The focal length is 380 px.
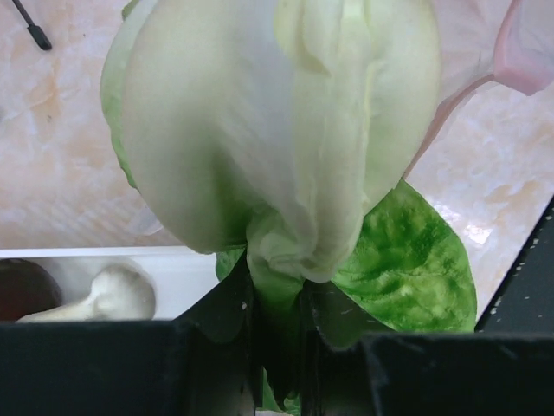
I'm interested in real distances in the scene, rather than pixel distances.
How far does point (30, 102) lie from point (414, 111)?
0.384m

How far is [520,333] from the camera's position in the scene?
32 millimetres

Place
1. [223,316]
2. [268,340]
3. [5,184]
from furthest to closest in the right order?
[5,184], [268,340], [223,316]

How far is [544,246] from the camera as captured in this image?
0.340m

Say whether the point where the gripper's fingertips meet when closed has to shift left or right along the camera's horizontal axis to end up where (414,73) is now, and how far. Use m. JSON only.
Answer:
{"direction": "right", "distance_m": 0.033}

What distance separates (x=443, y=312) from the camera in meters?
0.132

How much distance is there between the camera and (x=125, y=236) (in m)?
0.346

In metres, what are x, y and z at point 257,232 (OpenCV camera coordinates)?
(-0.005, 0.007, 0.104)

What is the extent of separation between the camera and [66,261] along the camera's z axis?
340 mm

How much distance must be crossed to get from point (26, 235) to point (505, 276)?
44.8 cm

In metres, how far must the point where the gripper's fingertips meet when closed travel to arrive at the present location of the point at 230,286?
0.052

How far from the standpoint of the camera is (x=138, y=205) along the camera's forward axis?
0.348 metres

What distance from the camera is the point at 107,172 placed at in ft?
1.151

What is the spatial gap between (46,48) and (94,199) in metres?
0.152

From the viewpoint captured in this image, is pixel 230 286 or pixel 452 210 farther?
pixel 452 210

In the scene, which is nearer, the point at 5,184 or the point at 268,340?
the point at 268,340

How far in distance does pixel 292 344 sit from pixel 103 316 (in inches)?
10.49

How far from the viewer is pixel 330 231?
9.6 cm

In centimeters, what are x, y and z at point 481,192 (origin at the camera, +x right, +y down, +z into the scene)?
(19.2, -1.4, 34.7)

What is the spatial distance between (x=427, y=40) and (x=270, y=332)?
8.8 centimetres

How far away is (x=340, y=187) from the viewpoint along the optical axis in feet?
0.306

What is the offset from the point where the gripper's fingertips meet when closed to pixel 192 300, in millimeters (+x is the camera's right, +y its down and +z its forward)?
(-78, 64, 191)

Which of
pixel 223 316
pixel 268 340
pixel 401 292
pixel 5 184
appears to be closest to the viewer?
pixel 223 316

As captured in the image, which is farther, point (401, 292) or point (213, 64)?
point (401, 292)

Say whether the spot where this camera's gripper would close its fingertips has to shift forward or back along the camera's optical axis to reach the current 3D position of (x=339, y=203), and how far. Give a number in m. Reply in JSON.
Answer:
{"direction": "back", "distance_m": 0.055}

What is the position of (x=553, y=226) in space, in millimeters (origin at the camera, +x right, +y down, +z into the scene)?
(257, 17, 342)

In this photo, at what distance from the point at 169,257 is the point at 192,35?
28.1 centimetres
